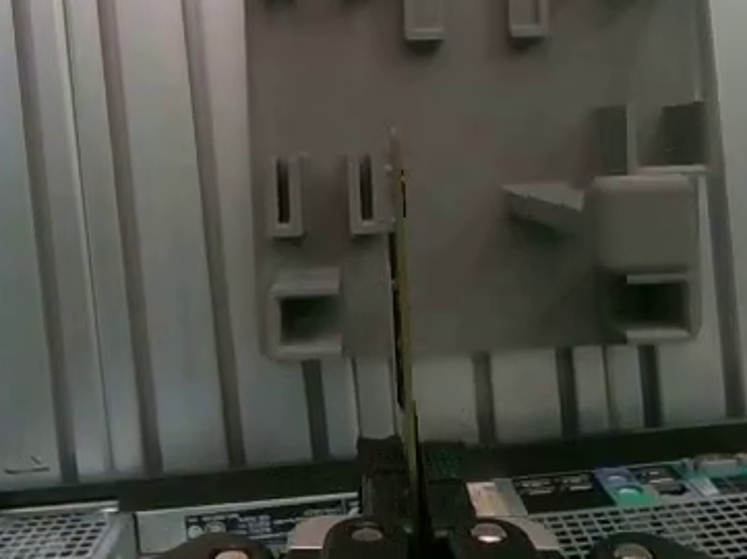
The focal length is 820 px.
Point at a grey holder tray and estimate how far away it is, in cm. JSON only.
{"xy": [508, 25], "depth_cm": 37.0}
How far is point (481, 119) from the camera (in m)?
0.378
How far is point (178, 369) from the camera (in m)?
0.384
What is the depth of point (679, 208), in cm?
24.2
